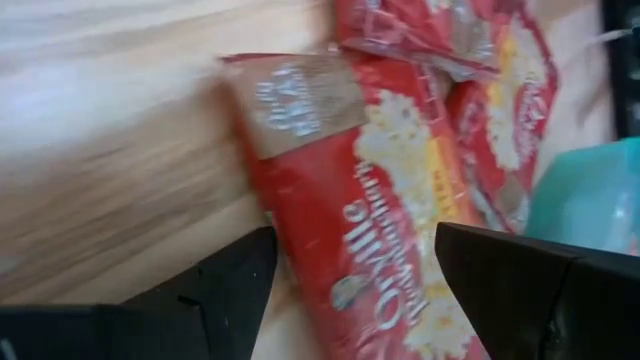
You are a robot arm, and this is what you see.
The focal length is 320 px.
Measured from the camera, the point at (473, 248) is 82mm away.
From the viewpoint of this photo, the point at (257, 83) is 98mm away.
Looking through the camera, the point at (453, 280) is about 93mm away.
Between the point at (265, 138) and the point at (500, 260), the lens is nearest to the point at (500, 260).
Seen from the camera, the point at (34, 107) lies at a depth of 70mm.
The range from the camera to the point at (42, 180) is 70mm.
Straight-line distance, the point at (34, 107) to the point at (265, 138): 54mm.
